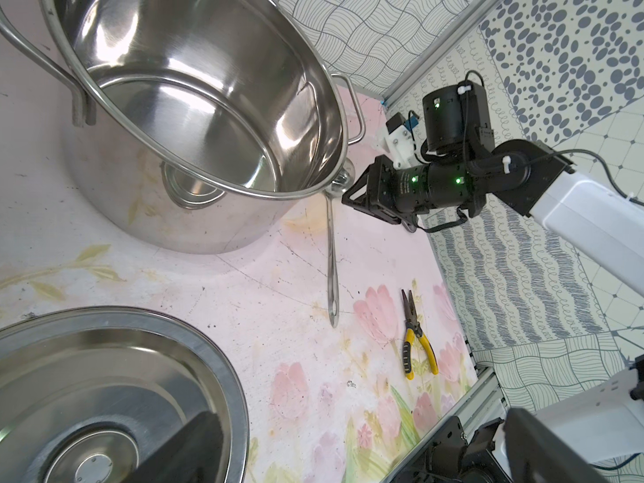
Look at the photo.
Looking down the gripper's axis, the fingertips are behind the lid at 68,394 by 11cm.
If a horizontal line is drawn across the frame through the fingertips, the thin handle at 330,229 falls above it.
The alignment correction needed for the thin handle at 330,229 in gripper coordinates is 6cm to the left and 11cm down.
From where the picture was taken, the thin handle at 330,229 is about 53cm away.
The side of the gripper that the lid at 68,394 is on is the left.
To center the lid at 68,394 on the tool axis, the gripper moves 25cm to the left and 12cm down.
